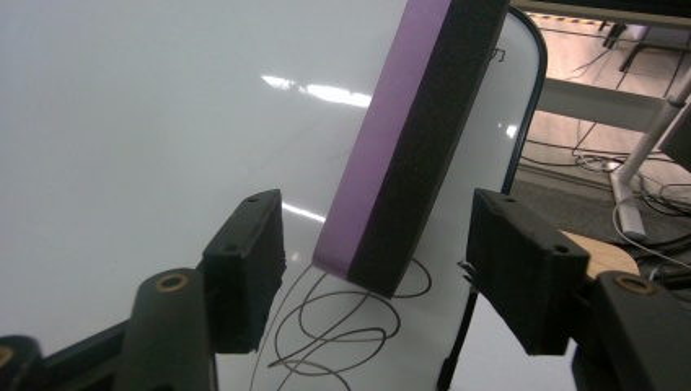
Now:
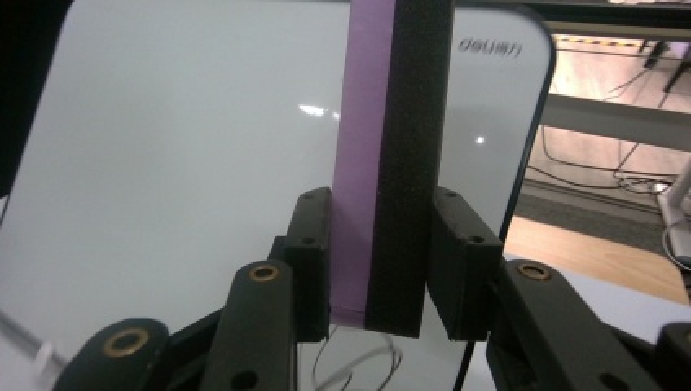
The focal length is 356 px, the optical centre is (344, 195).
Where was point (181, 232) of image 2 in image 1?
[105, 257]
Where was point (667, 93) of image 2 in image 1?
[624, 73]
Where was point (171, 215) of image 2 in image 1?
[92, 237]
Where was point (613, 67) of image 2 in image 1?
[575, 46]
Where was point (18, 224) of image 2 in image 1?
out of view
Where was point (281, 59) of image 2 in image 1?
[219, 49]
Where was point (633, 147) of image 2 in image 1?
[591, 126]
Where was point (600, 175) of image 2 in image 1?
[560, 153]
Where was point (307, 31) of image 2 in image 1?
[250, 16]
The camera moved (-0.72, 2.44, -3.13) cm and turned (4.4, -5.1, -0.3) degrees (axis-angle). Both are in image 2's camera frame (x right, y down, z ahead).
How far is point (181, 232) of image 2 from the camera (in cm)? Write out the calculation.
Same point in image 1: (105, 257)
Lens distortion: small
Corrected for the turn = (105, 257) rotated by (-4.4, 5.1, 0.3) degrees = (145, 280)
Disparity in y = 280 - 232 = 48 px
Pixels from centre = 280 - 195 = 85 px
Depth = (focal length · move down - pixels from centre · move ahead) / disparity = (356 · 2.44 - 85 · (-3.13)) / 48 = (868.64 - (-266.05)) / 48 = 1134.69 / 48 = 23.6 cm
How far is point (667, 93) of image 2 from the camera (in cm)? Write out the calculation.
Same point in image 1: (624, 73)
Lens distortion: small
Corrected for the turn = (624, 73) rotated by (-4.4, 5.1, 0.3) degrees = (672, 96)
Disparity in x = 672 - 667 = 5 px, too small to triangulate
Depth by eye ≈ 194.7 cm
